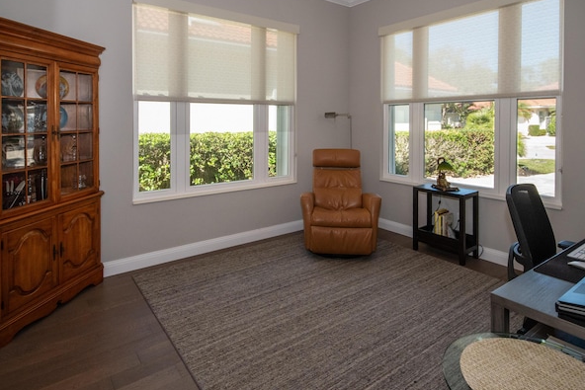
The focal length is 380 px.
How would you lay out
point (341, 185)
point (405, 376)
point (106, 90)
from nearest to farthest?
point (405, 376) < point (106, 90) < point (341, 185)

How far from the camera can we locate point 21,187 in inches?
103

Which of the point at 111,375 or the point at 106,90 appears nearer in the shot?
the point at 111,375

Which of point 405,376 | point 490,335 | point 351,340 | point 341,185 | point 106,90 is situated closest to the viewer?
point 490,335

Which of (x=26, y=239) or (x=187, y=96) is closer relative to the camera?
(x=26, y=239)

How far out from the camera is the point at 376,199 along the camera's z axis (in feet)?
13.1

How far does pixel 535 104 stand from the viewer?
3.53m

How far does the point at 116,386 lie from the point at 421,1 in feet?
15.4

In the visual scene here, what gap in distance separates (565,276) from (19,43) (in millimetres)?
3309

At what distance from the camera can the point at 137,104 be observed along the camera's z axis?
3700 millimetres

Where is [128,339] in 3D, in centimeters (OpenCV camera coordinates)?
(-109, 96, 253)

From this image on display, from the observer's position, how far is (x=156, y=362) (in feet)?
7.50

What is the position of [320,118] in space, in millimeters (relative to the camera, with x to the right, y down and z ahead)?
(382, -1033, 5155)

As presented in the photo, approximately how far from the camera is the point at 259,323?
107 inches

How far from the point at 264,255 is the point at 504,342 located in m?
2.99

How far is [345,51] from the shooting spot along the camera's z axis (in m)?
5.32

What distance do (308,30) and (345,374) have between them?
4172 millimetres

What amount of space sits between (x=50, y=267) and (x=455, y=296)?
3.14m

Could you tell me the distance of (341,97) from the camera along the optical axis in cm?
535

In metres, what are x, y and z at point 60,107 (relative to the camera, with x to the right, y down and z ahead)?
(-1.79, -0.68, 2.94)

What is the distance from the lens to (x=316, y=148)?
513 cm

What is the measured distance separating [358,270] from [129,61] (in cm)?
294

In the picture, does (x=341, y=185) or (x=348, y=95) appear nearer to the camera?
(x=341, y=185)
